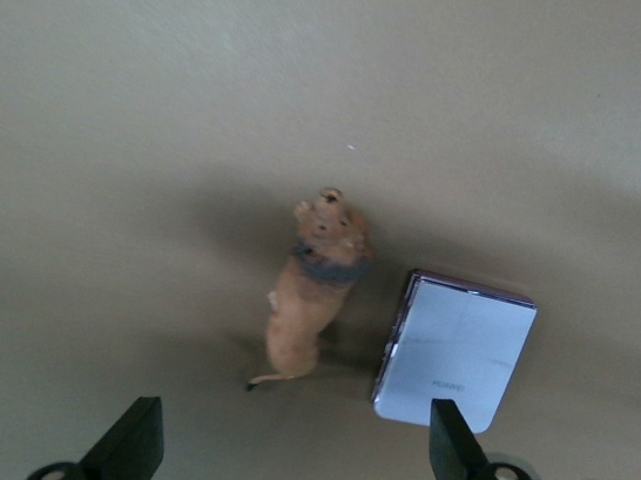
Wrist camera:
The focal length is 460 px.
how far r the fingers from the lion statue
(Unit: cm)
4.9 centimetres.
